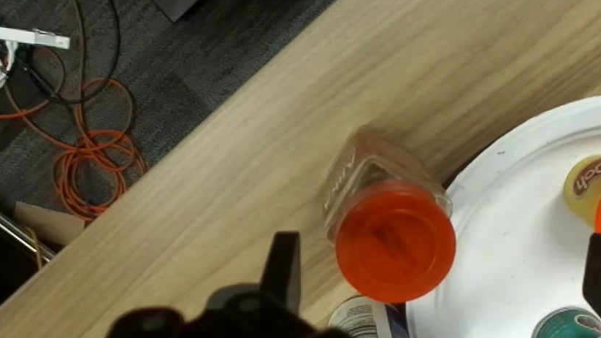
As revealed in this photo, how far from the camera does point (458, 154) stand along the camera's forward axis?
0.286 meters

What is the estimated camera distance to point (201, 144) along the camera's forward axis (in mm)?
293

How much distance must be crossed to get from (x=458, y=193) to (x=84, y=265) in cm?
21.2

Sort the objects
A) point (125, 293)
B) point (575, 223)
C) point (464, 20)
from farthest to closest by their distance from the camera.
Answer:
point (125, 293)
point (575, 223)
point (464, 20)

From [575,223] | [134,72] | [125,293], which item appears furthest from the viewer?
[134,72]

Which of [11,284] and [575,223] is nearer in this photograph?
[575,223]

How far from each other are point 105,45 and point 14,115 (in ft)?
0.971

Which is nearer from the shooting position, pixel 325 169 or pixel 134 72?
pixel 325 169

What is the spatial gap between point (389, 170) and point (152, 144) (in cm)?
126.5

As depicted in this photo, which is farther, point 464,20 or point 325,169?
point 325,169

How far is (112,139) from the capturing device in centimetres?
140.4

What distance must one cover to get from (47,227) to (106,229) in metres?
1.287

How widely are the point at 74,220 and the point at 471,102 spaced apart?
1.367 metres

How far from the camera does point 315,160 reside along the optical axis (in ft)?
0.955

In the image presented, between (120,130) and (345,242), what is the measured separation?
130.3 centimetres

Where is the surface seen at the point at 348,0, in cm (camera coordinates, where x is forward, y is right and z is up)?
(26.9, 2.4, 8.5)

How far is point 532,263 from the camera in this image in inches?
11.77

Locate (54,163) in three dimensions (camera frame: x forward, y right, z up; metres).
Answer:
(1.430, -0.626, 0.013)

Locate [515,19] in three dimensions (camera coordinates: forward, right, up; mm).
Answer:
(267, 110, 77)

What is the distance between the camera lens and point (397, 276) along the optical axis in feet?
0.624

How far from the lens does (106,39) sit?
52.87 inches

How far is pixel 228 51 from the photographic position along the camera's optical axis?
132.6 cm

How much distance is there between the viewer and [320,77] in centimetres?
28.0
